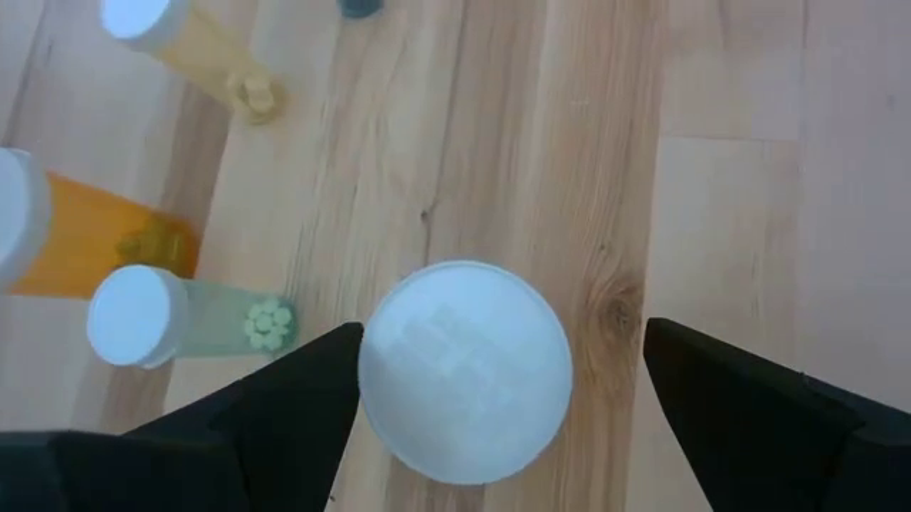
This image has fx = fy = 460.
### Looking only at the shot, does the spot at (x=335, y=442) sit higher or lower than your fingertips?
Lower.

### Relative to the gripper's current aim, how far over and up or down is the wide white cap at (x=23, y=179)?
5.3 inches left and 1.3 inches up.

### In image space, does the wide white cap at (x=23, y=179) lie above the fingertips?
Yes.

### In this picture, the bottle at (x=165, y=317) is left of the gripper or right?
left

